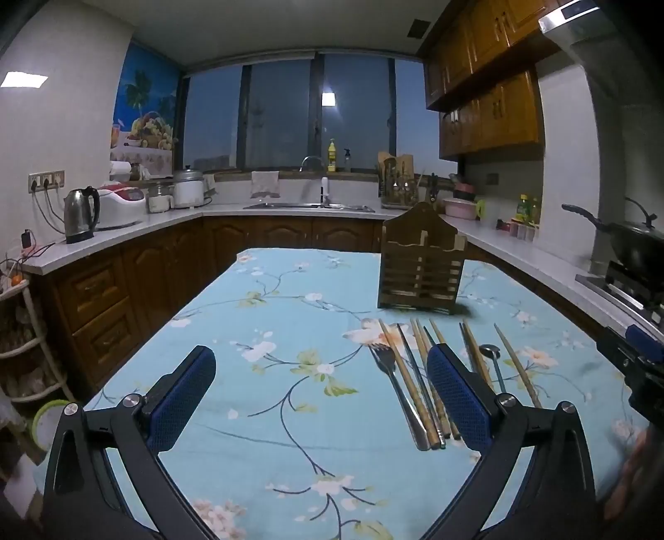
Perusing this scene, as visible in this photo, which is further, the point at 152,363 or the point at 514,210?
the point at 514,210

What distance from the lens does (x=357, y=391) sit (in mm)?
245

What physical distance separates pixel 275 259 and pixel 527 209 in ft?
4.41

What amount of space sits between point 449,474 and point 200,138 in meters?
2.62

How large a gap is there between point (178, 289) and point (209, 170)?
4.271 feet

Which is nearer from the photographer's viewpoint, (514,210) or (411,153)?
(514,210)

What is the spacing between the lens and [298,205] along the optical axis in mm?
1833

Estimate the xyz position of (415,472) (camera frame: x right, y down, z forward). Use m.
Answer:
(0.077, 0.159, 0.147)

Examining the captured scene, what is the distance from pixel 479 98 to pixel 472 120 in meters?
0.17

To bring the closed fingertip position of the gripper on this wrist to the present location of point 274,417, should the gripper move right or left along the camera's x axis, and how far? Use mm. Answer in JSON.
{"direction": "left", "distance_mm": 41}

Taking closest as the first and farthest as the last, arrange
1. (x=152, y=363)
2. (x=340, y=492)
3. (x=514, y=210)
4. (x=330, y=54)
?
(x=340, y=492)
(x=152, y=363)
(x=514, y=210)
(x=330, y=54)

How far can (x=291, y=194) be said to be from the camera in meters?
1.93

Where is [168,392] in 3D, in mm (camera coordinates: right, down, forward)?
(-50, 40, 67)

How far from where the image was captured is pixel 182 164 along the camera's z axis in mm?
2044

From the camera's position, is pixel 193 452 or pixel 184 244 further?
pixel 184 244

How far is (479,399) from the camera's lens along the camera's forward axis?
6.2cm

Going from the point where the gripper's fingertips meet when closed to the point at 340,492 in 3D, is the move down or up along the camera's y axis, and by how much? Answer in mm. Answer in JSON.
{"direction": "down", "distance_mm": 126}

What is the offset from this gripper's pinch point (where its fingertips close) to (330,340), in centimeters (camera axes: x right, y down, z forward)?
(1.5, 5.5, 20.5)

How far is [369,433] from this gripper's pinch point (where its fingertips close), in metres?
0.13

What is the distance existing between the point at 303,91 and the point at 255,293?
6.892ft

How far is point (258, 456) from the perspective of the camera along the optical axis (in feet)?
0.54

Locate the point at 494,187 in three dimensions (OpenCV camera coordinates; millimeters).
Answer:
(1240, -602, 1437)

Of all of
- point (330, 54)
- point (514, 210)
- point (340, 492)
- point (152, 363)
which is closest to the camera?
point (340, 492)

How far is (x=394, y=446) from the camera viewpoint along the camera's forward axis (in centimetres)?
17.6

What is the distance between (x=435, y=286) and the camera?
40.3 centimetres

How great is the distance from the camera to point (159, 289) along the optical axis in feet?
3.63

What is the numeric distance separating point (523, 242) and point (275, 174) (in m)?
1.73
